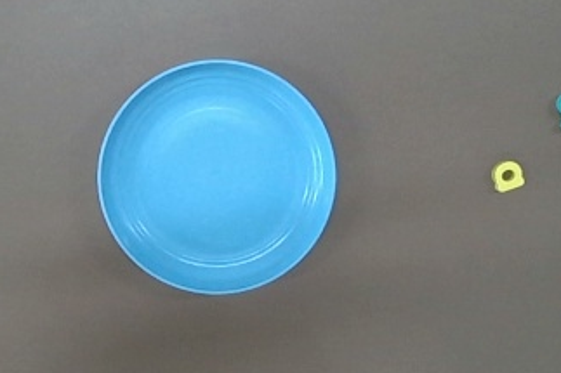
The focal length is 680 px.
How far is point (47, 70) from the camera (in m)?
0.564
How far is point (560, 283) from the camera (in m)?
0.604
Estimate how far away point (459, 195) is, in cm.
59.0
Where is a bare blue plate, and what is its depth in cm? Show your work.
Position in the image: (217, 177)
Endpoints: (133, 261), (300, 94)
Apparent span = sqrt((300 - 133)**2 + (261 - 94)**2) = 236 px
True span ~ 19.7 cm
Distance from the camera = focal length * true span / apparent span = 680 * 19.7 / 236 = 56.8 cm
